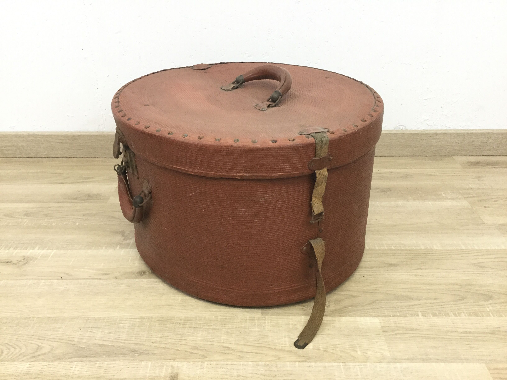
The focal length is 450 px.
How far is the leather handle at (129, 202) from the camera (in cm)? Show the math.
Edges: (121, 161), (131, 222)
Actual size ≈ 11.2 cm
Size in pixels = √((131 - 121)² + (222 - 161)²) = 62 px
Depth = focal length × actual size / size in pixels = 450 × 11.2 / 62 = 81.3 cm
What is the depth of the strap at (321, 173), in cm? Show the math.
Edges: (319, 132), (320, 212)
Actual size ≈ 12.2 cm
Size in pixels = √((320 - 319)² + (212 - 132)²) = 80 px
Depth = focal length × actual size / size in pixels = 450 × 12.2 / 80 = 68.6 cm
